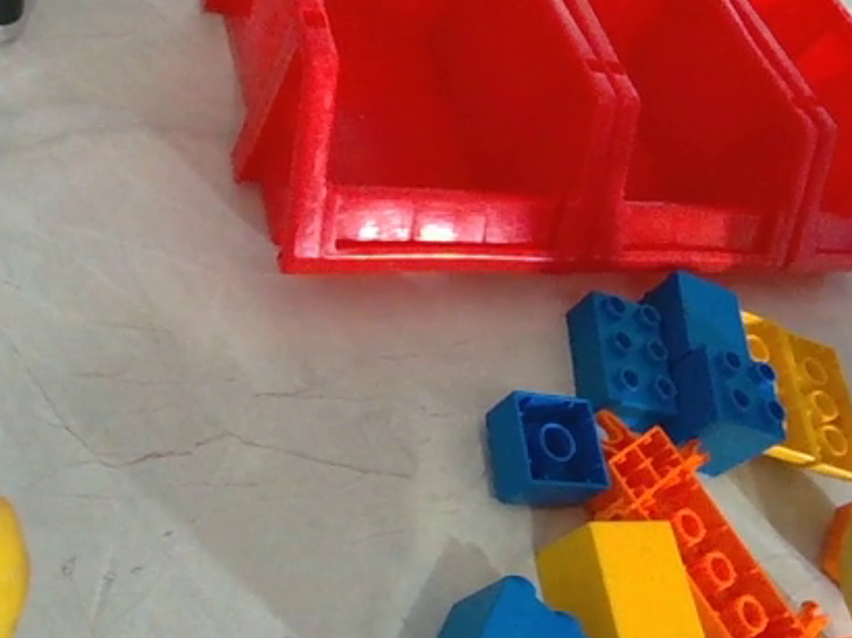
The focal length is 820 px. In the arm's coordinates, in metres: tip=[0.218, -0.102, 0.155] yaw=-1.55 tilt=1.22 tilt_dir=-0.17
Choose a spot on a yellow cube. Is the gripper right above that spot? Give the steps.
Yellow cube: at (614, 576)
Going straight down, the gripper lands: below the picture
Gap right in the picture ≈ 0.116 m
Gap up in the picture ≈ 0.045 m
Picture right, in the arm's axes = (cos(yaw), sin(yaw)) = (cos(-1.55), sin(-1.55)) = (0.021, -1.000)
Picture up, in the arm's axes = (-sin(yaw), cos(yaw)) = (1.000, 0.021)
Move = gap right × picture right + gap up × picture up = 0.116 × (0.021, -1.000) + 0.045 × (1.000, 0.021) = (0.047, -0.115) m
New position = tip + move = (0.218, -0.102) + (0.047, -0.115) = (0.265, -0.217) m
Length of the move = √(0.047² + (-0.115)²) = 0.124 m
Lined up (within 0.02 m)? 0.124 ≥ 0.02, so no
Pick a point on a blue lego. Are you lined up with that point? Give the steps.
Blue lego: at (545, 447)
Going straight down, the gripper lands: below the picture
Gap right in the picture ≈ 0.103 m
Gap up in the picture ≈ 0.086 m
Picture right, in the arm's axes = (cos(yaw), sin(yaw)) = (cos(-1.55), sin(-1.55)) = (0.021, -1.000)
Picture up, in the arm's axes = (-sin(yaw), cos(yaw)) = (1.000, 0.021)
Move = gap right × picture right + gap up × picture up = 0.103 × (0.021, -1.000) + 0.086 × (1.000, 0.021) = (0.088, -0.101) m
New position = tip + move = (0.218, -0.102) + (0.088, -0.101) = (0.306, -0.203) m
Length of the move = √(0.088² + (-0.101)²) = 0.134 m
Lined up (within 0.02 m)? 0.134 ≥ 0.02, so no
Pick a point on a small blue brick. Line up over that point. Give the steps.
Small blue brick: at (618, 352)
Going straight down, the gripper lands: below the picture
Gap right in the picture ≈ 0.141 m
Gap up in the picture ≈ 0.132 m
Picture right, in the arm's axes = (cos(yaw), sin(yaw)) = (cos(-1.55), sin(-1.55)) = (0.021, -1.000)
Picture up, in the arm's axes = (-sin(yaw), cos(yaw)) = (1.000, 0.021)
Move = gap right × picture right + gap up × picture up = 0.141 × (0.021, -1.000) + 0.132 × (1.000, 0.021) = (0.135, -0.138) m
New position = tip + move = (0.218, -0.102) + (0.135, -0.138) = (0.353, -0.240) m
Length of the move = √(0.135² + (-0.138)²) = 0.193 m
Lined up already (within 0.02 m)? 0.193 ≥ 0.02, so no
